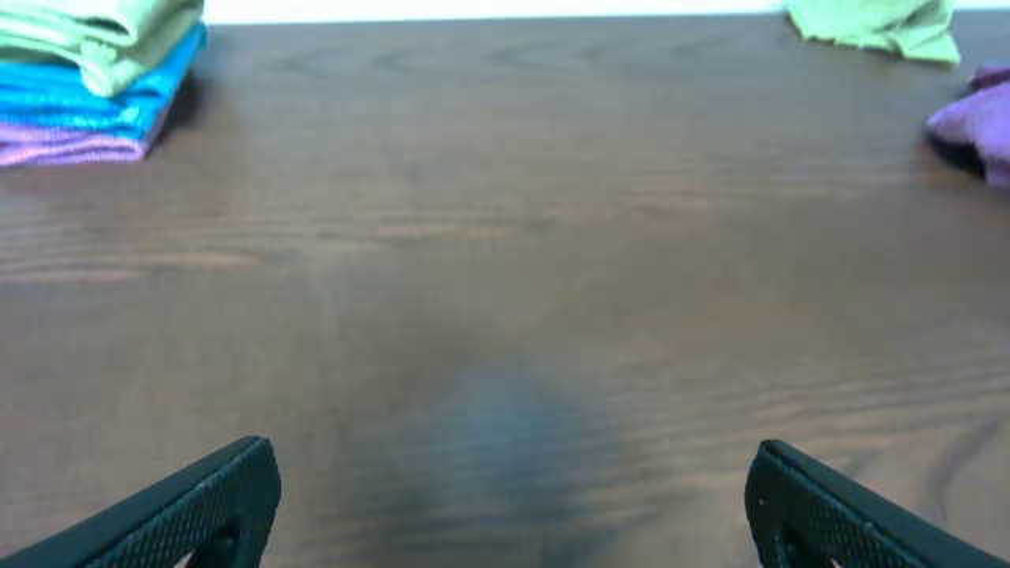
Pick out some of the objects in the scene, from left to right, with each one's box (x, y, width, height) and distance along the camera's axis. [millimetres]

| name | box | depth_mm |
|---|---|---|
| blue cloth | [0, 22, 207, 118] | 321 |
| purple cloth | [0, 114, 164, 53] | 336 |

